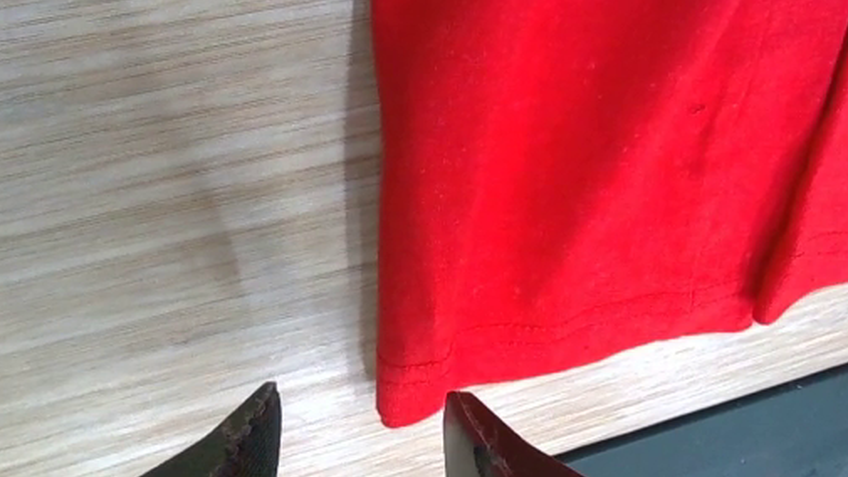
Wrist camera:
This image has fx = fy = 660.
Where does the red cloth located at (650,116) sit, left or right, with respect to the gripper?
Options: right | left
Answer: right
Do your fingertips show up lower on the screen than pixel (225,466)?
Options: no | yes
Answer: no
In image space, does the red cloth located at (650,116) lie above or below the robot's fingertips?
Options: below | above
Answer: above
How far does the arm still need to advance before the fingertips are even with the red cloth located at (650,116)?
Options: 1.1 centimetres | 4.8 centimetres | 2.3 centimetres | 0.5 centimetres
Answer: 4.8 centimetres
